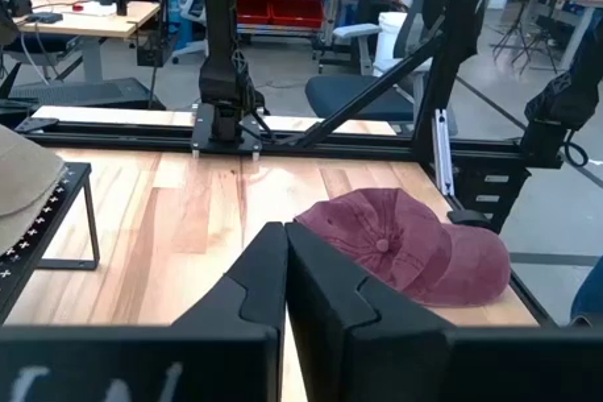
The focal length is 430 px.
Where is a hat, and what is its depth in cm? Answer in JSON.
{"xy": [443, 262], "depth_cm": 47.8}
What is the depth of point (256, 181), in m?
0.722
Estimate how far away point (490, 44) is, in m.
4.577
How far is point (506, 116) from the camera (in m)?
3.219
